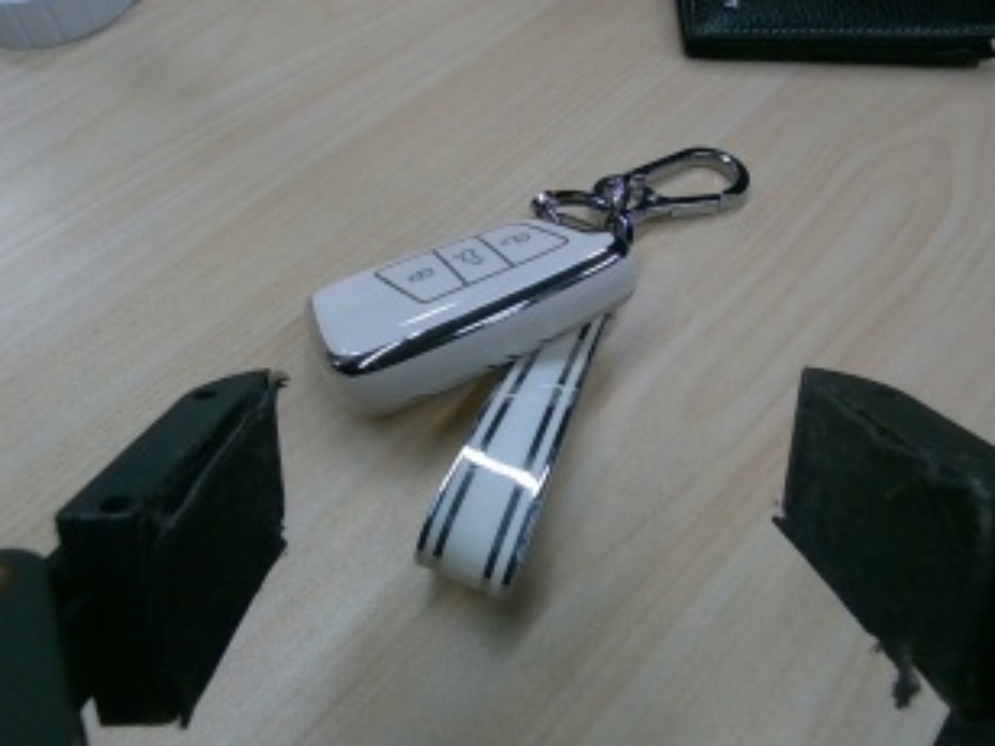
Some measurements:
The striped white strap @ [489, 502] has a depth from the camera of 5 in.
